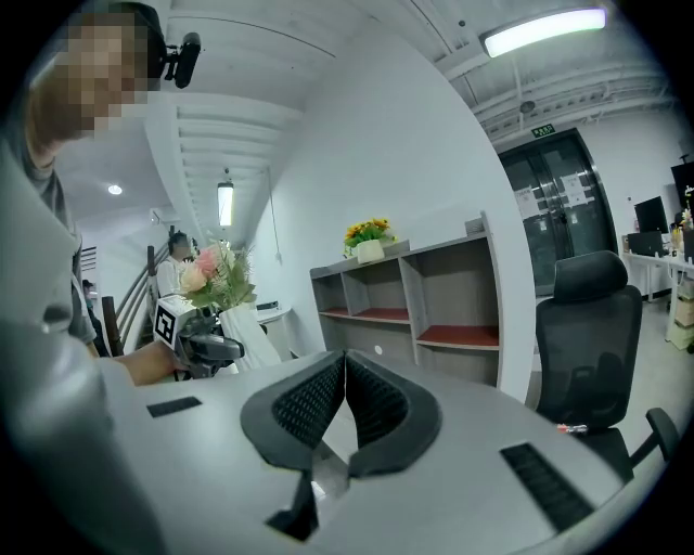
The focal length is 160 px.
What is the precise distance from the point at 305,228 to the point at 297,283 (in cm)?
49.8

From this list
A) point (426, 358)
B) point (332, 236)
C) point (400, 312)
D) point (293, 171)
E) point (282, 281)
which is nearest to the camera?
point (426, 358)

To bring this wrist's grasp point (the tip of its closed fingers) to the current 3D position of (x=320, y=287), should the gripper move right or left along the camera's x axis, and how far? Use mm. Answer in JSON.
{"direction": "left", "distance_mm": 163}

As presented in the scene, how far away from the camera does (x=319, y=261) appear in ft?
3.507

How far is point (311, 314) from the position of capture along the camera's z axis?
4.221 ft

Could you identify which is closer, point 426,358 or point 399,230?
point 426,358

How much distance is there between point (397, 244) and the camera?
0.578 metres

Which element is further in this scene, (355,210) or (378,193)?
(355,210)

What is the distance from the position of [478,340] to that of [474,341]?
0.042ft

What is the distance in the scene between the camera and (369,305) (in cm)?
75.4

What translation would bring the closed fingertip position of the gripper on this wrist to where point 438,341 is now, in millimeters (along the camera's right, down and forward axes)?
(251, 131, 294)

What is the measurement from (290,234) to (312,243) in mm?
417

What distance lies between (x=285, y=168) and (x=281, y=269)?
1017 millimetres

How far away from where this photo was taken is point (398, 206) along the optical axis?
0.570 metres

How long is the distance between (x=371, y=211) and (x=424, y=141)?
1.121 ft

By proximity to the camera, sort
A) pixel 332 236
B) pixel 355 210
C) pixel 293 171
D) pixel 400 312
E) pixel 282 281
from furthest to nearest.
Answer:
pixel 282 281 > pixel 293 171 > pixel 332 236 > pixel 355 210 > pixel 400 312

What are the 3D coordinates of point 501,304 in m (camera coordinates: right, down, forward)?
(0.317, 0.061, 0.268)

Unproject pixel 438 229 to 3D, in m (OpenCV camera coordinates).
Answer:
(0.278, -0.144, 0.468)

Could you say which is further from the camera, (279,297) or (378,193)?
(279,297)

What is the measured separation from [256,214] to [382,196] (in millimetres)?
2405

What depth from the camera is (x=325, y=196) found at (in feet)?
3.019

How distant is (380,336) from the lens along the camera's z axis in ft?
2.380

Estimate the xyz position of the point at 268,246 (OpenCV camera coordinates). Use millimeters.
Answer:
(-1043, -366, 1957)

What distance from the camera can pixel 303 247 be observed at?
122.9 centimetres

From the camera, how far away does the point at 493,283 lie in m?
0.366

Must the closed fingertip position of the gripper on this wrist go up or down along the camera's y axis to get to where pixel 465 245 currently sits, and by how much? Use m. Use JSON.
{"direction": "up", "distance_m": 0.139}

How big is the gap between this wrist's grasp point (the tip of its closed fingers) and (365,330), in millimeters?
724
